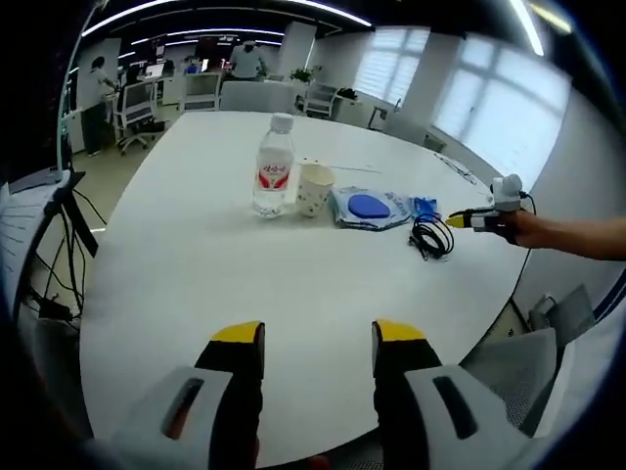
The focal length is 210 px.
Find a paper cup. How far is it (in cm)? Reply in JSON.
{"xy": [314, 189], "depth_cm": 33.6}
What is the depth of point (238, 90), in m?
0.858
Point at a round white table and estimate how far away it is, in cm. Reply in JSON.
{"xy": [245, 284], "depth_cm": 25.4}
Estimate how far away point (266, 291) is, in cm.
25.7
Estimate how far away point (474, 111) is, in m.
1.701
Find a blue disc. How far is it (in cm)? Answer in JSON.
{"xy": [368, 207], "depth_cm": 44.7}
